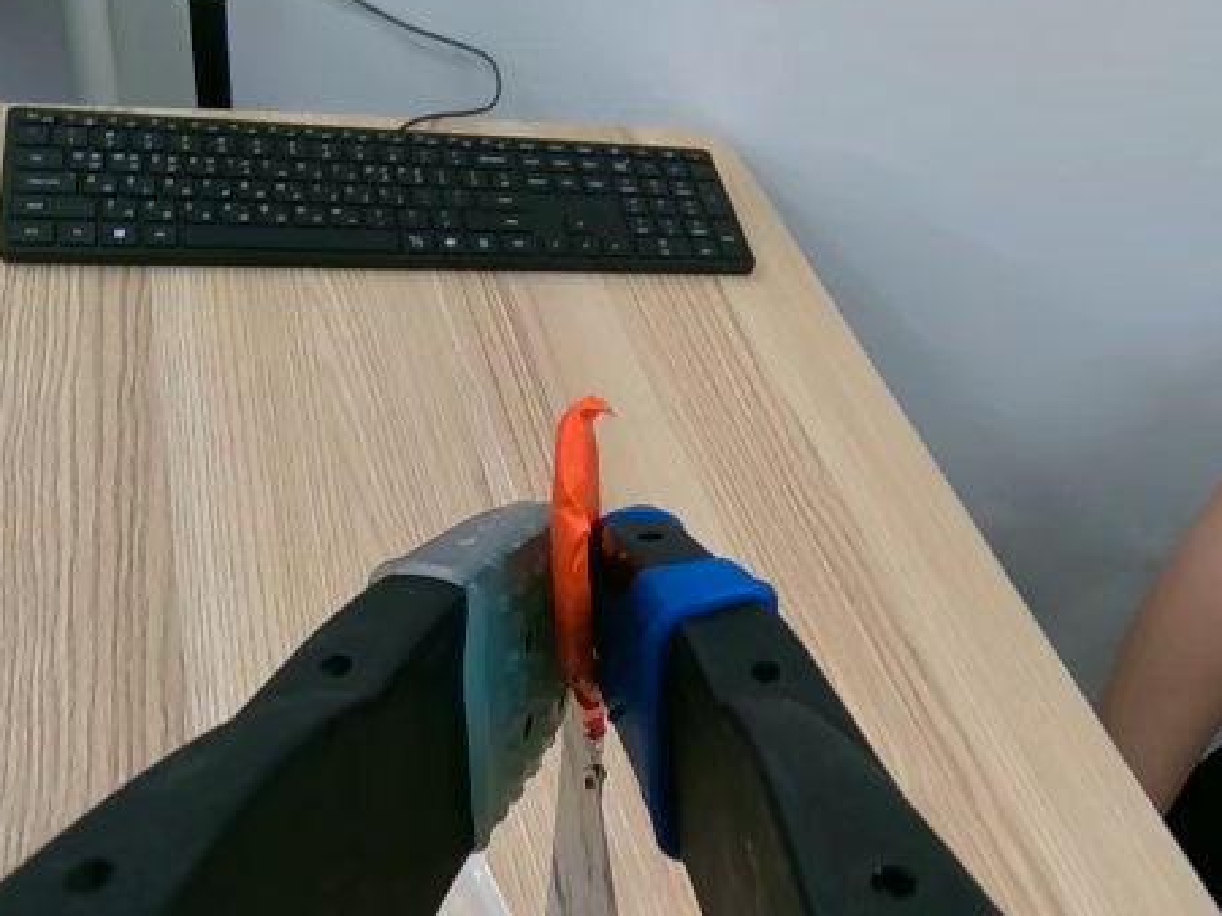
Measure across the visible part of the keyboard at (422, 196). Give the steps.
Physical size ≈ 41.1 cm
Edges: (2, 184), (730, 205)
Size in the image = sqrt((730 - 2)^2 + (205 - 184)^2) = 728 px
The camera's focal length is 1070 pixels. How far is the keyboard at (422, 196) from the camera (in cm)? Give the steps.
Depth = focal length * physical size / size in the image = 1070 * 41.1 / 728 = 60.4 cm
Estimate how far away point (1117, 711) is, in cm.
64.9
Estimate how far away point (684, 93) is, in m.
0.758
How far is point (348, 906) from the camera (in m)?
0.083
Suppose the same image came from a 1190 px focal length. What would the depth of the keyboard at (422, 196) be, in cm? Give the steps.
Depth = focal length * physical size / size in the image = 1190 * 41.1 / 728 = 67.2 cm
